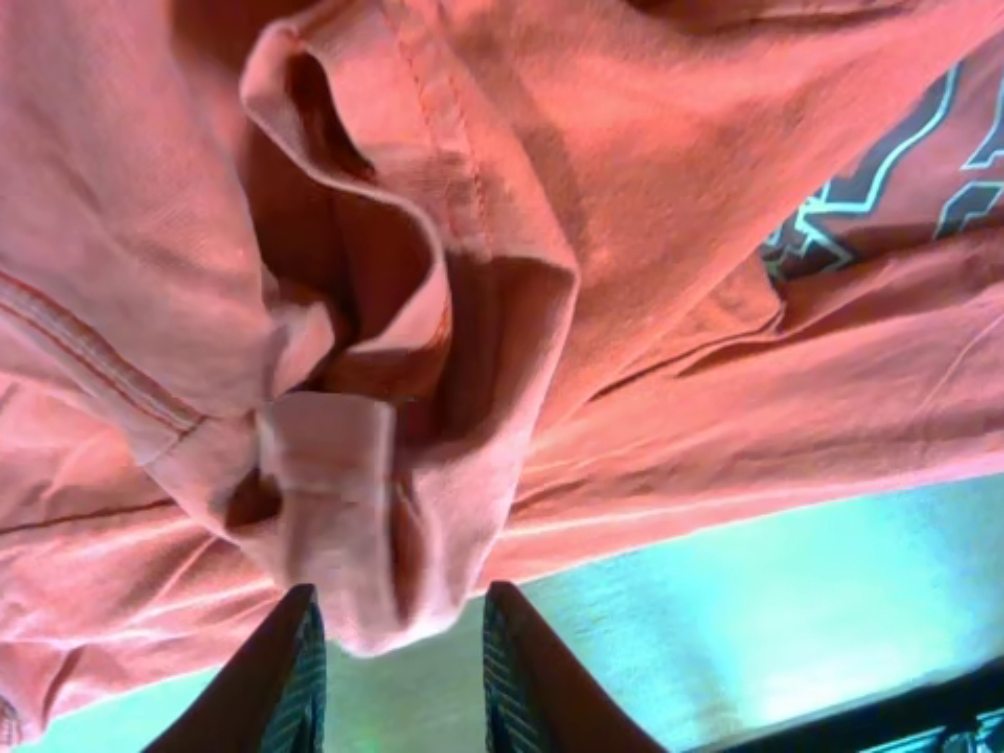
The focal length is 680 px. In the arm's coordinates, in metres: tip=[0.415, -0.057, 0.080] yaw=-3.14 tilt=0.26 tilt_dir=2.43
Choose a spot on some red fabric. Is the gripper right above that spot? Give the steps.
Red fabric: pixel (293, 272)
Spot straight below the gripper: (365, 439)
Error right in the picture ~ -0.010 m
Error up in the picture ~ 0.021 m
Picture right, in the arm's axes = (cos(yaw), sin(yaw)) = (cos(-3.14), sin(-3.14)) = (-1.000, -0.002)
Picture up, in the arm's axes = (-sin(yaw), cos(yaw)) = (0.002, -1.000)
Move = error right * picture right + error up * picture up = -0.010 * (-1.000, -0.002) + 0.021 * (0.002, -1.000) = (0.010, -0.021) m
Goal = tip + move = (0.415, -0.057) + (0.010, -0.021) = (0.425, -0.078) m
Length of the move = sqrt(0.010**2 + (-0.021)**2) = 0.023 m
Lined up (within 0.02 m)? 0.023 >= 0.02, so no
